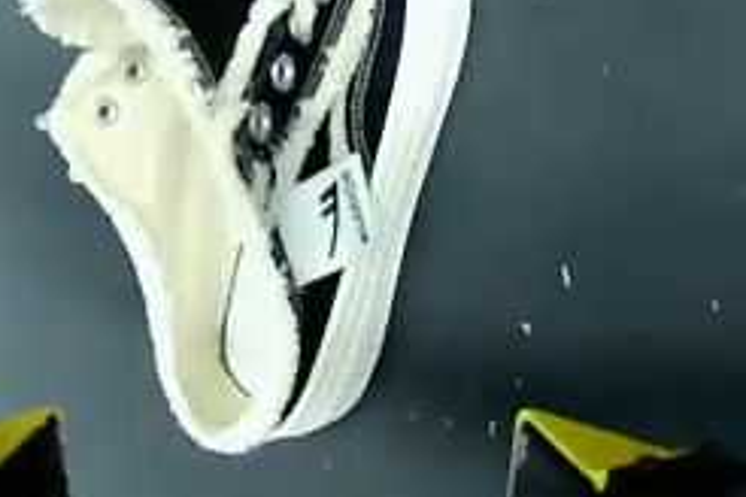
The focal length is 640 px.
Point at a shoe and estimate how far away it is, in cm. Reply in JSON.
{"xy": [250, 107], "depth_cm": 17.4}
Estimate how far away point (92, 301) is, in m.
0.350
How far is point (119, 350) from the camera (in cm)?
33.1
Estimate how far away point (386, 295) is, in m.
0.236
